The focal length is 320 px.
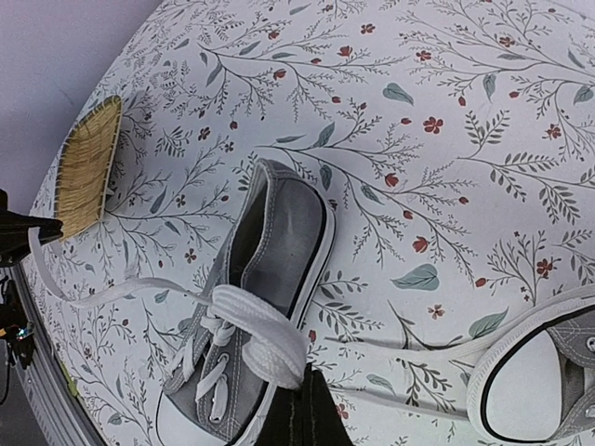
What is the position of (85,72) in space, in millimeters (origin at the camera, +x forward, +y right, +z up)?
(529, -465, 324)

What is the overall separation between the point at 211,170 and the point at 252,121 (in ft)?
0.213

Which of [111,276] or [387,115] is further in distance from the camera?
[111,276]

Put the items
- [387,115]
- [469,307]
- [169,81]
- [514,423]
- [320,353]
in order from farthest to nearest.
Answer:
1. [169,81]
2. [387,115]
3. [320,353]
4. [469,307]
5. [514,423]

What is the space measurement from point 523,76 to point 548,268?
17.0 cm

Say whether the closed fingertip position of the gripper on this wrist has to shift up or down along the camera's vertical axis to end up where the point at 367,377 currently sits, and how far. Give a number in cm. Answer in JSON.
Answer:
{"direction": "down", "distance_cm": 6.0}

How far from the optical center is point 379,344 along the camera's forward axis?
0.684ft

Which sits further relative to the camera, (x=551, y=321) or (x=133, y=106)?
(x=133, y=106)

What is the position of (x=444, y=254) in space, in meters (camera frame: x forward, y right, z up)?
(0.209, 0.104, -0.024)

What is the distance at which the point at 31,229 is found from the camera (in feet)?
0.604

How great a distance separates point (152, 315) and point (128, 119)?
29.4 cm

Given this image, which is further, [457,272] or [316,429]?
[457,272]

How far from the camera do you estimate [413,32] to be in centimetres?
26.9

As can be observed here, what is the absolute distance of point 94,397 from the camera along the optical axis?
0.298 m

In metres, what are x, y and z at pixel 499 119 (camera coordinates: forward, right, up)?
(0.216, 0.165, 0.084)

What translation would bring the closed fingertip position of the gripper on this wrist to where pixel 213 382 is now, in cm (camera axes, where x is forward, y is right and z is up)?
(9.7, -5.9, -5.7)

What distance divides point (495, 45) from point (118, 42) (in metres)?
0.714

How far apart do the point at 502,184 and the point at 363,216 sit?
11.3 cm

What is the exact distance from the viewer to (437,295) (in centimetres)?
20.3

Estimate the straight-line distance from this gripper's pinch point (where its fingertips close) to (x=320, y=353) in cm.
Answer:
13.8

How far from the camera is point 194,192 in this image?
31.2cm

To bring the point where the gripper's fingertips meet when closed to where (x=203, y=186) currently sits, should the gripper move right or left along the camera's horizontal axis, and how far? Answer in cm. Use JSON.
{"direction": "left", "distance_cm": 9.8}

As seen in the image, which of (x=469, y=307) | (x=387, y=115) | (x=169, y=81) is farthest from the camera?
(x=169, y=81)

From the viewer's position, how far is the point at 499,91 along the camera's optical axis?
221mm

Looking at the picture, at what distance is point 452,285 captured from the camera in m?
0.201

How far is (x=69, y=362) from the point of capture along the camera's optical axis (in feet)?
1.087

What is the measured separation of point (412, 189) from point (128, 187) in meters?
0.330
